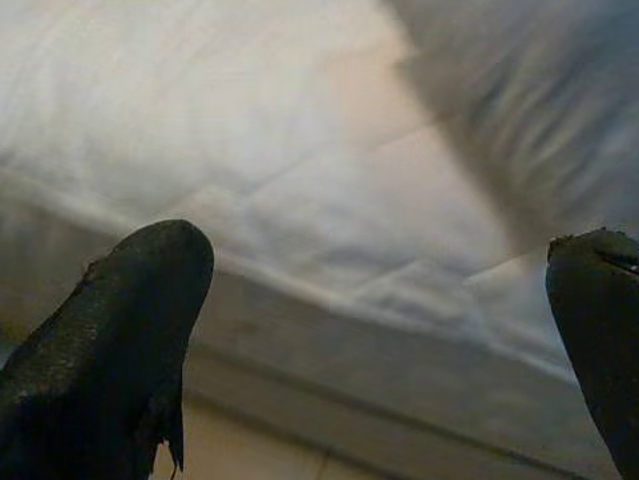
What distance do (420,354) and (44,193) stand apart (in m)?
0.373

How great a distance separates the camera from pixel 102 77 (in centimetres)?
51.7

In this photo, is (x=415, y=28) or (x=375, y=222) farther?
(x=375, y=222)

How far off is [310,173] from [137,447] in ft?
1.077

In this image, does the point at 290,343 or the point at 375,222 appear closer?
the point at 375,222

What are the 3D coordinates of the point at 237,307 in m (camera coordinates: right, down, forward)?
(-0.069, 0.057, 0.468)

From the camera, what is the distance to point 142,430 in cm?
7.4

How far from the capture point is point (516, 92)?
0.830 feet

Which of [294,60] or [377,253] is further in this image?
[294,60]

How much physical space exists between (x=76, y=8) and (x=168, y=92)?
0.840 feet

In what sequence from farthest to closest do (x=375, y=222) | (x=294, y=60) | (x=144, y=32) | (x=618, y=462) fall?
(x=144, y=32), (x=294, y=60), (x=375, y=222), (x=618, y=462)

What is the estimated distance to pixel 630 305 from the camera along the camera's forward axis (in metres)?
0.076

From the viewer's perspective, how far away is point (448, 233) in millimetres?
347

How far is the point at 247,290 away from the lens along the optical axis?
1.422ft

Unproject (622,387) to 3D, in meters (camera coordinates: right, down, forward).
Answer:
(0.043, 0.021, 0.078)

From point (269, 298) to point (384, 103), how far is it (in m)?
0.174

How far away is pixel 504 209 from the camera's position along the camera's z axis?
323mm

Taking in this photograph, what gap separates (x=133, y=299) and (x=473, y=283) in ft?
0.976

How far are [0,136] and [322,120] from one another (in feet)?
1.103

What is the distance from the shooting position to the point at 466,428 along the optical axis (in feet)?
1.490

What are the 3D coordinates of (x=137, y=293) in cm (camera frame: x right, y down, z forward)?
(-2.4, 0.7, 7.4)

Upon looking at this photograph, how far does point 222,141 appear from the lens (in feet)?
1.412

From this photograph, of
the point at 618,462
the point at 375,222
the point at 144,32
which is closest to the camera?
the point at 618,462
